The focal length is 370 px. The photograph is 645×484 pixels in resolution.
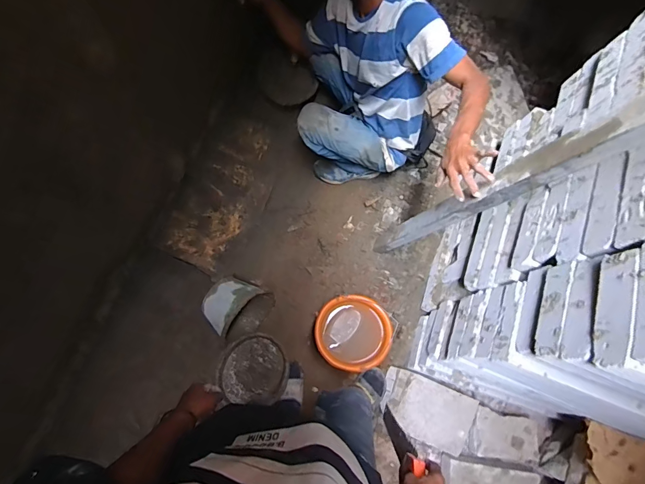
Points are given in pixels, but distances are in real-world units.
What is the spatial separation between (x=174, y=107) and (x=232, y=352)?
873mm

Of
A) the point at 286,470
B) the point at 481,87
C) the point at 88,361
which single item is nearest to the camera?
the point at 286,470

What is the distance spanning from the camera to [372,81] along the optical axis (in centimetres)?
125.4

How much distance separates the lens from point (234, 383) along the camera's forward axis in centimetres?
126.2

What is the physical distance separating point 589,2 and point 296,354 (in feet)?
6.174

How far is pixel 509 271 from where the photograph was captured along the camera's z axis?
1.027 m

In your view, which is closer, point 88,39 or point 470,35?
point 88,39

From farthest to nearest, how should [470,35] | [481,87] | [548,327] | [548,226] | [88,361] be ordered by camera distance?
[470,35] > [88,361] > [481,87] > [548,226] > [548,327]

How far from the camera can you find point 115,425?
126.5cm

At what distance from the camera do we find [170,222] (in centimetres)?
146.2

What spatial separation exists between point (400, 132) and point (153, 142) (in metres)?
0.861

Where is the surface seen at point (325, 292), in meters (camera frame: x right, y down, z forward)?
(0.006, 0.203, 1.509)

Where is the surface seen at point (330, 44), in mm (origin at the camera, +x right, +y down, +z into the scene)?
(26, -716, 1355)

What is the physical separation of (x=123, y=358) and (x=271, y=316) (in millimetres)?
583

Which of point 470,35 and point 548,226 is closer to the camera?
point 548,226

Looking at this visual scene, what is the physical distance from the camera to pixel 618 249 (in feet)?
2.301

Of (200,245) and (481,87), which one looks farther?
(200,245)

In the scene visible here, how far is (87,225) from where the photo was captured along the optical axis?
1089mm

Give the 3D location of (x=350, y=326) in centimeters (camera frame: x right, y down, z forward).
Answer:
(9.5, 29.6, 132.2)

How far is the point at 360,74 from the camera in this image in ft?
4.192

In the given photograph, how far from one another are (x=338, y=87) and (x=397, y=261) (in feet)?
2.381

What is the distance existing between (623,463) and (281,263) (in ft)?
4.038

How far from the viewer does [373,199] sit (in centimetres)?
160.9
